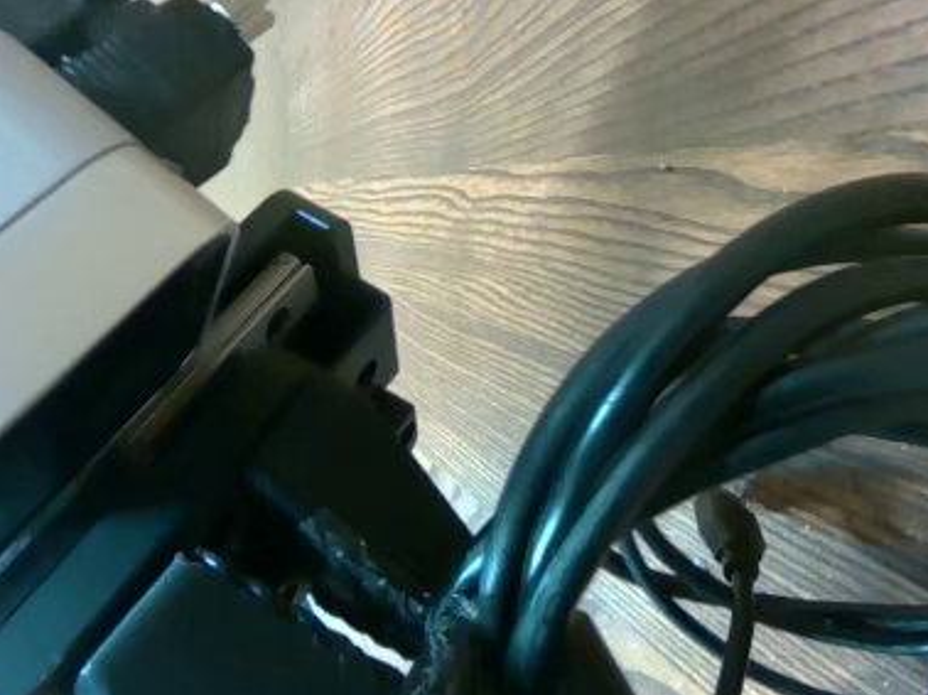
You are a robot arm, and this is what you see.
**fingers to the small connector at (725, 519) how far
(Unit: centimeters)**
approx. 10.7 cm

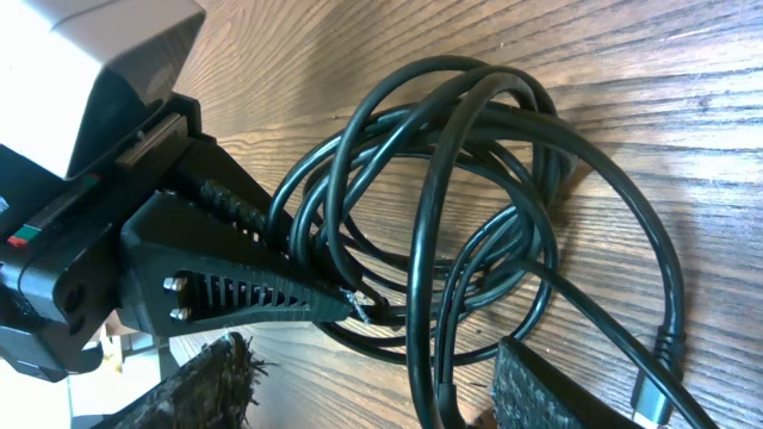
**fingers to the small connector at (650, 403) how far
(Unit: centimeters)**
approx. 10.0 cm

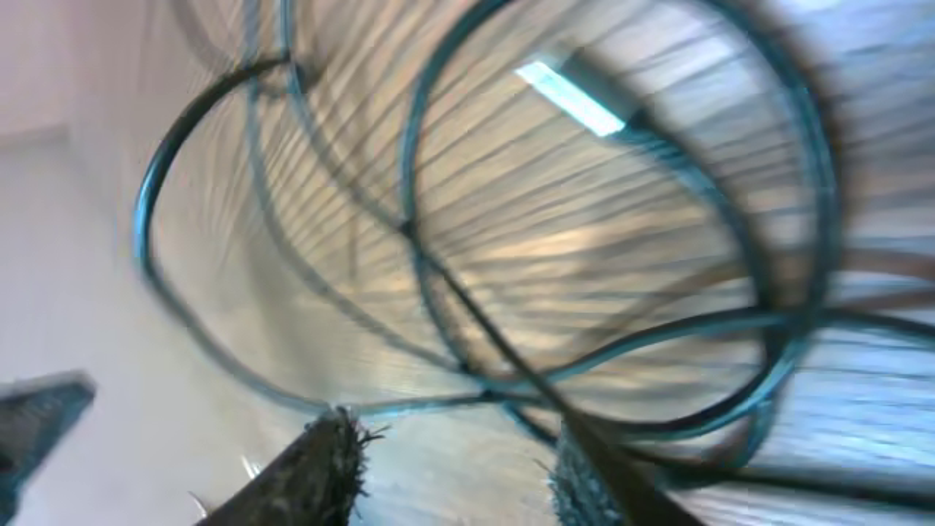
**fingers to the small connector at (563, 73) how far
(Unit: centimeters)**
approx. 8.4 cm

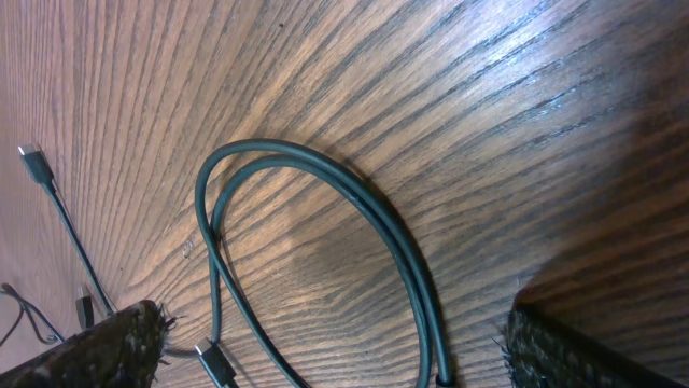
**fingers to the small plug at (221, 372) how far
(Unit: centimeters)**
approx. 15.8 cm

